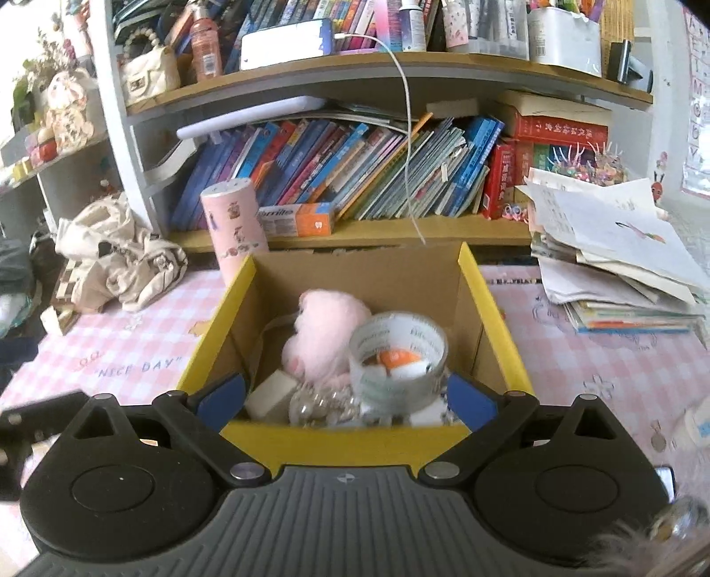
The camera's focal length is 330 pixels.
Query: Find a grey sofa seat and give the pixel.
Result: can't see any grey sofa seat
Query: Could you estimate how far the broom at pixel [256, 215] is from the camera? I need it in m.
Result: no broom in this image
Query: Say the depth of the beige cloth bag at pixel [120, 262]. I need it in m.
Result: 0.501 m
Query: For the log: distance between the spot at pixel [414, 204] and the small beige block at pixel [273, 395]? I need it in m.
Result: 0.419 m
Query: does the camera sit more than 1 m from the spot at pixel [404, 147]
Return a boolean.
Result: false
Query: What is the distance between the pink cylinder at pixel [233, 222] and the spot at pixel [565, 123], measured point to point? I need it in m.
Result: 0.589 m
